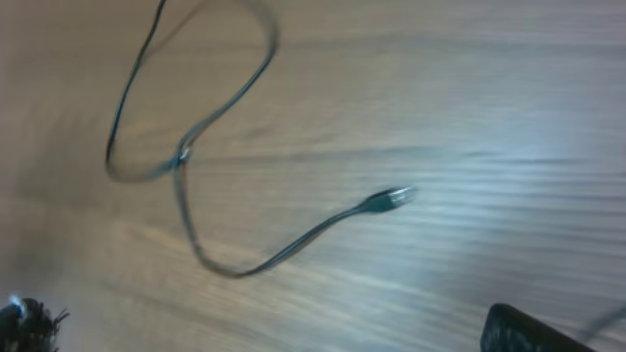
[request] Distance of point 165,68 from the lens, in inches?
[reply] Around 19.6in.
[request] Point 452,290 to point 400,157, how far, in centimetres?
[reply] roughly 11.8cm
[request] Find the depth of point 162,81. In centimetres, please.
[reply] Close to 49.7cm.
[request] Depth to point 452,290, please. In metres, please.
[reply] Depth: 0.367m.
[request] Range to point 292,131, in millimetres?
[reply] 431mm.
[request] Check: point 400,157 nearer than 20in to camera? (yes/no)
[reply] Yes
